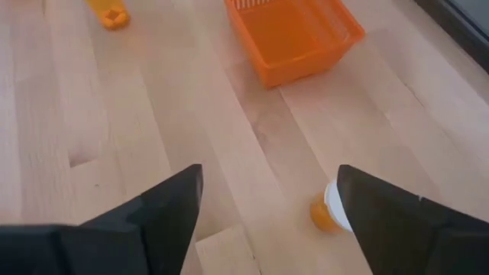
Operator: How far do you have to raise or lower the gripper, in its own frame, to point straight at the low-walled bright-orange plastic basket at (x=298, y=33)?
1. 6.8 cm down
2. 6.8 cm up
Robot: 2.
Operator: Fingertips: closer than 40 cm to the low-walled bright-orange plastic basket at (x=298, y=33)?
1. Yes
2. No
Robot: 1.
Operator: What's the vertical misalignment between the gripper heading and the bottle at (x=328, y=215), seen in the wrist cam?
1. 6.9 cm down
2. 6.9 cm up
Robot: 1.
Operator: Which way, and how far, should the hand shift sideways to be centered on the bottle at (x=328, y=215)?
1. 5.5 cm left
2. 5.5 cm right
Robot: 2.
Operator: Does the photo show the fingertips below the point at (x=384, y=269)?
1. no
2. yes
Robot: 1.
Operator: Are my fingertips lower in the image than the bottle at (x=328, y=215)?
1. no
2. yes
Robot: 1.
